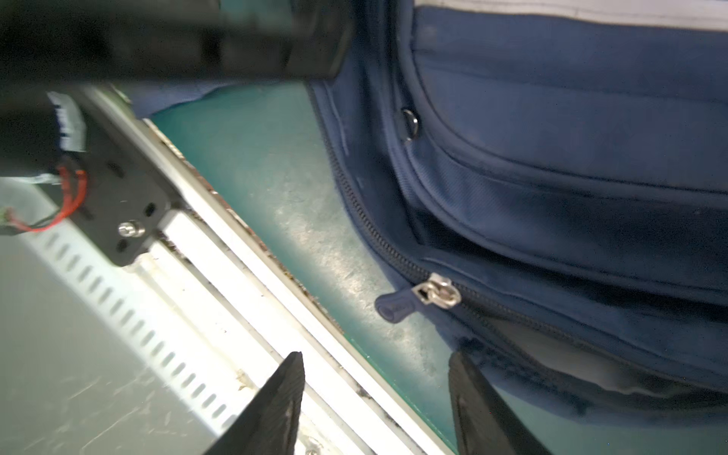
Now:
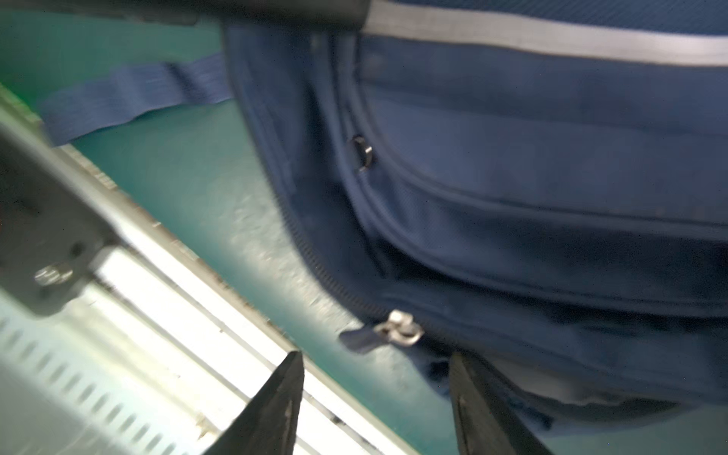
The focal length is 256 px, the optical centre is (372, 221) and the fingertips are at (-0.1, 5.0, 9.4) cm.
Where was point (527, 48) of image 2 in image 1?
[585, 18]
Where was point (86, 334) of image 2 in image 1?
[151, 285]
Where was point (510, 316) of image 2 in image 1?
[547, 295]
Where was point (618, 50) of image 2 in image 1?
[687, 18]
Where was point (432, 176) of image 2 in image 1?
[480, 143]
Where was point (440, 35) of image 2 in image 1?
[496, 6]
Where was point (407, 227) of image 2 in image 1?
[448, 199]
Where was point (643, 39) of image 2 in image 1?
[713, 7]
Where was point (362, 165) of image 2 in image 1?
[409, 136]
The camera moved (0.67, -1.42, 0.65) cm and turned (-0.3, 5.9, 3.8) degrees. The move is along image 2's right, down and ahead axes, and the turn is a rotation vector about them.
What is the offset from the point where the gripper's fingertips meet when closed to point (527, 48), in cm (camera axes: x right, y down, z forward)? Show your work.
Same point in image 1: (585, 18)
Lens distortion: small
Without the rotation = (585, 18) rotated by (0.3, -5.9, -3.8) degrees = (532, 19)
Parallax in y = 19 - 48 = -29 px
Pixels from centre = 19 - 221 = -202 px
Depth = (focal length * move down - pixels from centre * move ahead) / parallax = (256 * (-1.42) - (-202) * 0.65) / (-29) = (-363.52 - (-131.3)) / (-29) = -232.22 / (-29) = 8.0 cm
Right of the camera: about 4.9 cm
Down from the camera: about -5.1 cm
From the fingertips = (right, down, depth) - fingertips = (4.9, -5.1, 8.0) - (-0.1, 5.0, 9.4) = (5.0, -10.1, -1.4) cm
Between the fingers? no
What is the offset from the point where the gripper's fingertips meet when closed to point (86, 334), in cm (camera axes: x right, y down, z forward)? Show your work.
Same point in image 1: (151, 285)
Lens distortion: small, but non-square pixels can throw off triangulation
Depth by eye: about 17.3 cm
Right of the camera: about -19.5 cm
Down from the camera: about 7.2 cm
From the fingertips = (right, down, depth) - fingertips = (-19.5, 7.2, 17.3) - (-0.1, 5.0, 9.4) = (-19.4, 2.2, 7.9) cm
Between the fingers? no
